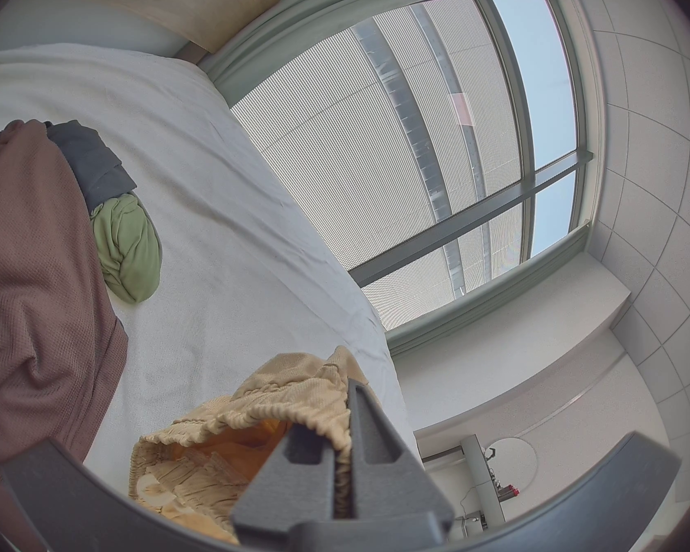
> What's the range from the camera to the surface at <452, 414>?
156.7 cm
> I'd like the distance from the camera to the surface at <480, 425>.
164.9 cm
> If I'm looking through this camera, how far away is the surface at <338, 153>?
107.2 cm
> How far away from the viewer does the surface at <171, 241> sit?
26.7 cm
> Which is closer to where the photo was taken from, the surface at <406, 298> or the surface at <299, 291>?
The surface at <299, 291>
